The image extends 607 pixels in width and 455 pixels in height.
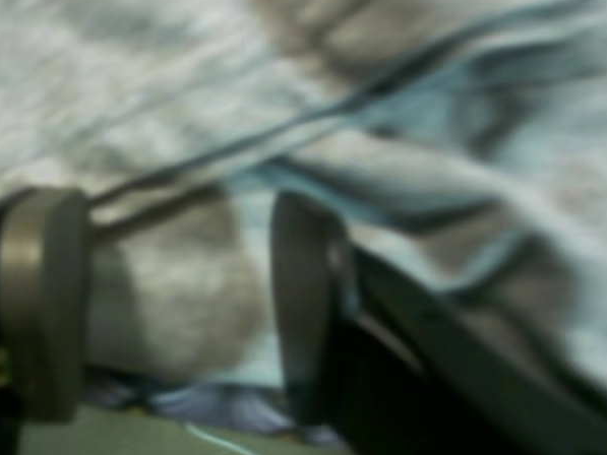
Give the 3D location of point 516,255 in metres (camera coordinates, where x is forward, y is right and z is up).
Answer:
(0.143, 0.048, -0.007)

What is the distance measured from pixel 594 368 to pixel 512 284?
0.093 ft

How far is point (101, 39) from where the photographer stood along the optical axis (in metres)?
0.121

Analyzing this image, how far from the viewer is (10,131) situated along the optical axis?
0.113m

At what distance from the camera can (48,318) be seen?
0.077m

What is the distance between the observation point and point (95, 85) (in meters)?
0.120

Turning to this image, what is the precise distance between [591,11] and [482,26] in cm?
3.2

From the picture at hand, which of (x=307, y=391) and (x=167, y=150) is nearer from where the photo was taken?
(x=307, y=391)

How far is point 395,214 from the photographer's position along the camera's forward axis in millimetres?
140

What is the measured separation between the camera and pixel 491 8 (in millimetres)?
137

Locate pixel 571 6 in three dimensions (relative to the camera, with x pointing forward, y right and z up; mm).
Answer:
(148, 59, 50)

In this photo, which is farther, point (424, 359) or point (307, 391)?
point (307, 391)

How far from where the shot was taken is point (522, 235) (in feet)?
0.466

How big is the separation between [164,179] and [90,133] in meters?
0.019

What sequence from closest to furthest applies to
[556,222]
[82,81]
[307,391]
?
[307,391] < [82,81] < [556,222]

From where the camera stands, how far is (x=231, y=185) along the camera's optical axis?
129 mm

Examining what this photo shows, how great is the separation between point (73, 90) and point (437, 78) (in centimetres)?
8.3

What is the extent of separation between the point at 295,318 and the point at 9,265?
5.0 centimetres

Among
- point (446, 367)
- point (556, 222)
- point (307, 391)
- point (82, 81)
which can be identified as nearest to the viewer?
point (446, 367)

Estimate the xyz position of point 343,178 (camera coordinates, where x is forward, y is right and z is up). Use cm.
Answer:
(13.7, 0.8, 1.1)

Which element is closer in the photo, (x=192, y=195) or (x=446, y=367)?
(x=446, y=367)

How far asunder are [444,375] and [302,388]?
0.109 feet

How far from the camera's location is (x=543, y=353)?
0.482 feet
